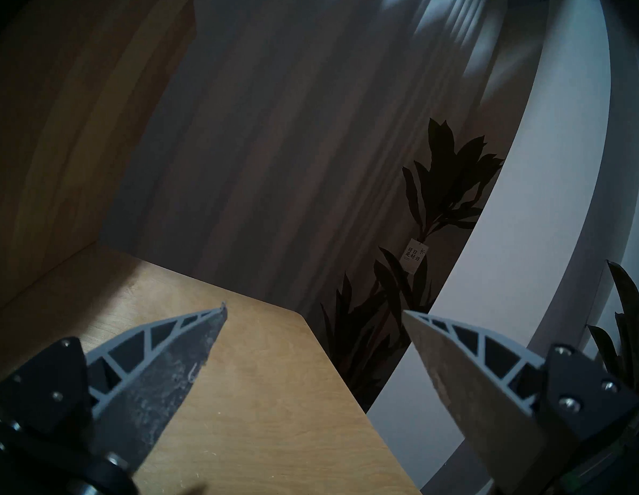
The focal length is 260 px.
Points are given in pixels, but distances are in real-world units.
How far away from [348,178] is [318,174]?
0.140m

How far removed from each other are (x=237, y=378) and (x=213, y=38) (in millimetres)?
1053

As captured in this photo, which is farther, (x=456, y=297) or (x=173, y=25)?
(x=456, y=297)

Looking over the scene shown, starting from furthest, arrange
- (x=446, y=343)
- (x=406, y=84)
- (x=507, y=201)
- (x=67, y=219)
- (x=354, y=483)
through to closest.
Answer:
(x=406, y=84) > (x=507, y=201) > (x=67, y=219) > (x=354, y=483) > (x=446, y=343)

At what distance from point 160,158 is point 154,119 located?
5.41 inches

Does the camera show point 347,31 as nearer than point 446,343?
No

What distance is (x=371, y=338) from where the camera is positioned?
1.062 m

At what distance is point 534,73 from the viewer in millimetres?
1139

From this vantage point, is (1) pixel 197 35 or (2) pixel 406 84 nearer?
(1) pixel 197 35

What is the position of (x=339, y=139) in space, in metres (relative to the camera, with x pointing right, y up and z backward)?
(0.083, 0.446, -1.052)

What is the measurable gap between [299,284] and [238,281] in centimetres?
26.6

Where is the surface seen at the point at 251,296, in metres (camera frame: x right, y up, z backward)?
(-0.288, -0.207, -1.090)

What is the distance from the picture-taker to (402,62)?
1.073 m

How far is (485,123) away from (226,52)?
1.350 metres

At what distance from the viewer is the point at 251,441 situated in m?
0.216

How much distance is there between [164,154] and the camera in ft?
2.760

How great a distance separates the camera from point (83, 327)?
0.727 feet

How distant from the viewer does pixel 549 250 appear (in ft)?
1.340

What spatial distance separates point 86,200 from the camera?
292mm

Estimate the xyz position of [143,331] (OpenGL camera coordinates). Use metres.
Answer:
(-0.054, -0.026, -0.074)

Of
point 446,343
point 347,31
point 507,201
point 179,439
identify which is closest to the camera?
point 446,343

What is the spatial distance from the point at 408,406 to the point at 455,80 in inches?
58.90

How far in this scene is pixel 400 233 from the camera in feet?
4.372
